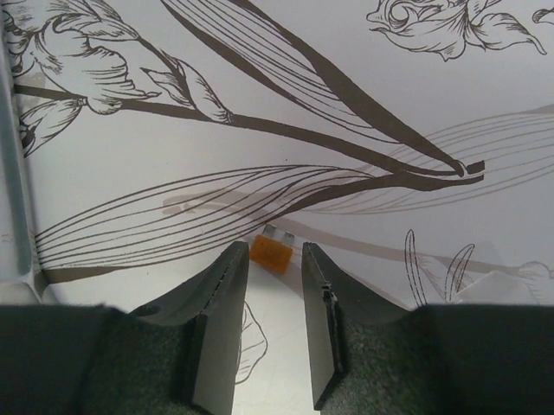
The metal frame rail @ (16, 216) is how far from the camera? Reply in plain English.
The scene depth at the metal frame rail @ (16, 216) is 15.1 cm.

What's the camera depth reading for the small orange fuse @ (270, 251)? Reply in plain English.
The small orange fuse @ (270, 251) is at a depth of 15.9 cm.

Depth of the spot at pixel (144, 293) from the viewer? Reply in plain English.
The estimated depth of the spot at pixel (144, 293) from the camera is 16.0 cm.

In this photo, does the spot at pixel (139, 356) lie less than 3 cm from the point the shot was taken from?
No

